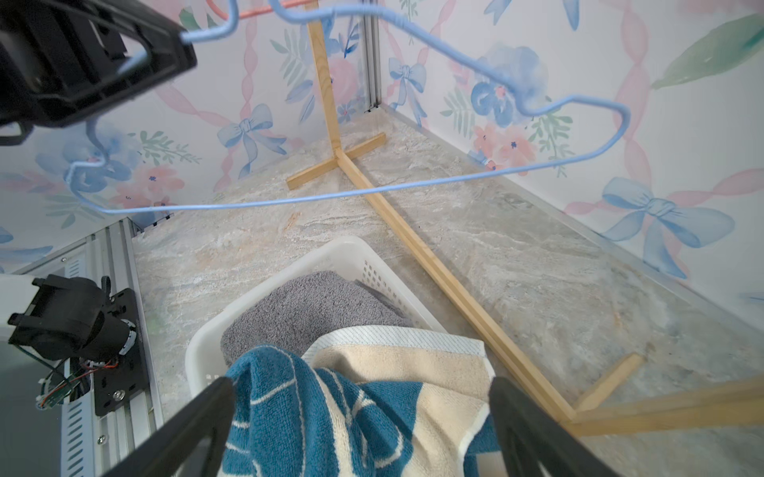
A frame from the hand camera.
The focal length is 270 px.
Q1. sideways offset the grey towel seen at (319, 303) vs gripper
A1. Left: 51 millimeters.

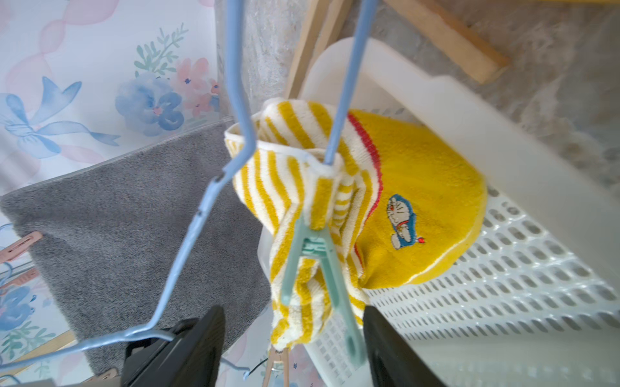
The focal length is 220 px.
Q2. sideways offset the white basket seen at (515, 320) vs gripper
A2. Right: 182 millimeters.

